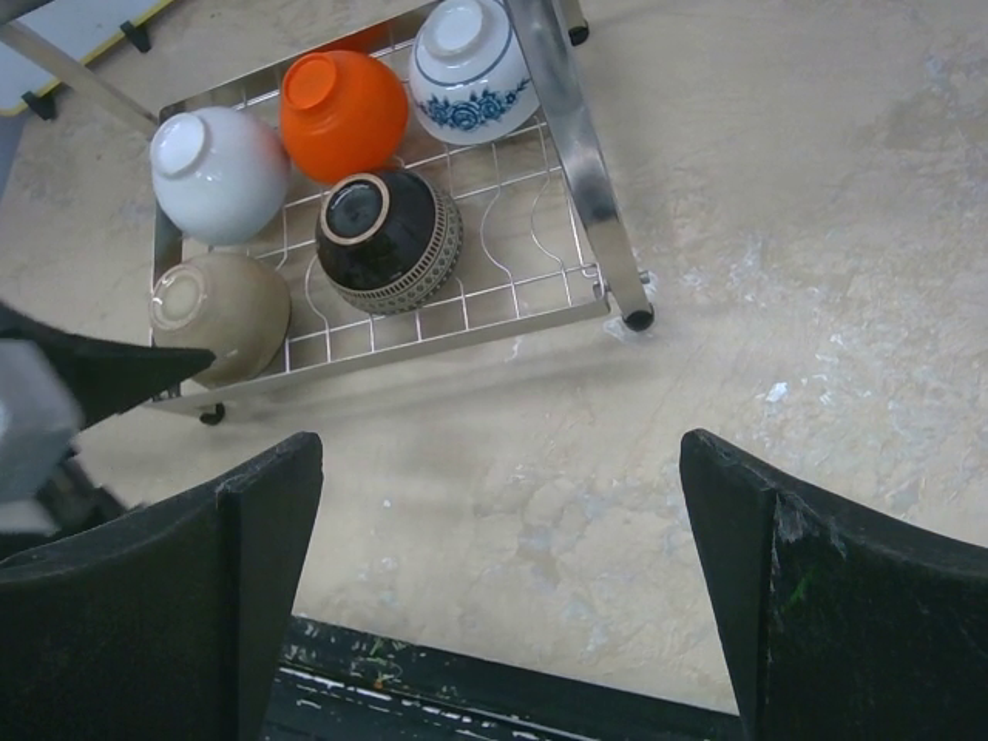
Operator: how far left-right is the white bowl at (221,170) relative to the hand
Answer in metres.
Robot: left: 0.221 m
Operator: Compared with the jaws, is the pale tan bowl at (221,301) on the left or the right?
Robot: left
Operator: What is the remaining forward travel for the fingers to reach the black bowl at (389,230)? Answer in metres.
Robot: ~0.250 m
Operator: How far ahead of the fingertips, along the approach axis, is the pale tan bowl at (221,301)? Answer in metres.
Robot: ~0.239 m
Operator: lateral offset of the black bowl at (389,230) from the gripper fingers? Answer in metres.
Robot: left: 0.076 m
